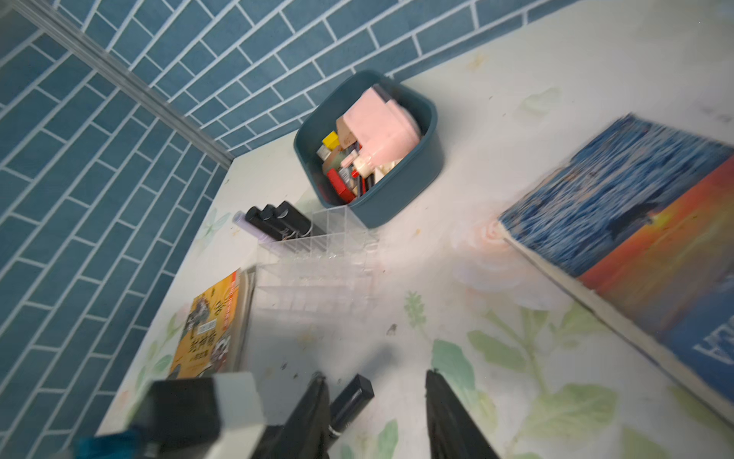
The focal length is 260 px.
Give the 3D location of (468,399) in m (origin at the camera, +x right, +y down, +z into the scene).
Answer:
(0.077, 0.119, 0.203)

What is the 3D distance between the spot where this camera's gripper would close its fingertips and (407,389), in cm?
15.7

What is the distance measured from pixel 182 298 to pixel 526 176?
61.8 cm

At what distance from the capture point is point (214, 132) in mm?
700

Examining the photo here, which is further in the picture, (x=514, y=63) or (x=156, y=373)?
(x=156, y=373)

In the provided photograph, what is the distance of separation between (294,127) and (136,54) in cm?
34.1

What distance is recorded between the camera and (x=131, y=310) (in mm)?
577

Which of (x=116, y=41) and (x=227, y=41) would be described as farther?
(x=116, y=41)

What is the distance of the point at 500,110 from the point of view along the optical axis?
0.32m

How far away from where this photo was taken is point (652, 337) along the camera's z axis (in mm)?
153

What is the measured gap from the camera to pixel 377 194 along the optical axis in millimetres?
284

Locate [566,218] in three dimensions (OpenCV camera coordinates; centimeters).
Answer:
(16.1, -1.5, 21.2)

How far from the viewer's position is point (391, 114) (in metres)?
0.30

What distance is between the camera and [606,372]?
172mm

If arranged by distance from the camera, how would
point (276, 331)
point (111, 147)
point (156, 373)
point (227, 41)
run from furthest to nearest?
point (111, 147), point (227, 41), point (156, 373), point (276, 331)

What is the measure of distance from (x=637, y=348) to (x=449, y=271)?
13.7 centimetres

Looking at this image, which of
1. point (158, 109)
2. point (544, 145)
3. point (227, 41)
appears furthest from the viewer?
point (158, 109)

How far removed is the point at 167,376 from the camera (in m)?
0.41

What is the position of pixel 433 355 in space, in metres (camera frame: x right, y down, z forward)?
(0.056, 0.098, 0.231)

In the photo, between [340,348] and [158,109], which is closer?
[340,348]

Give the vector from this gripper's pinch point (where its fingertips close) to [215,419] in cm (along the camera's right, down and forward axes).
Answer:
(-6.4, 1.9, 1.0)

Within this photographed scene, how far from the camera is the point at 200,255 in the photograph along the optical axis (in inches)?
22.15

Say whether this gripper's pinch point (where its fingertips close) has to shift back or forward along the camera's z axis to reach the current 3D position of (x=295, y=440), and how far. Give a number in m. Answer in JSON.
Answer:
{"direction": "back", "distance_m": 0.031}

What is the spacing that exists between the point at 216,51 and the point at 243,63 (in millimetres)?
53

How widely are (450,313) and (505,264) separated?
0.07 metres

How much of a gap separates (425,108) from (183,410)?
1.007ft

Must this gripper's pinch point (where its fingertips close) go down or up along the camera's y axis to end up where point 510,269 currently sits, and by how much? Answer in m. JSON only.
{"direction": "up", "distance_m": 0.025}
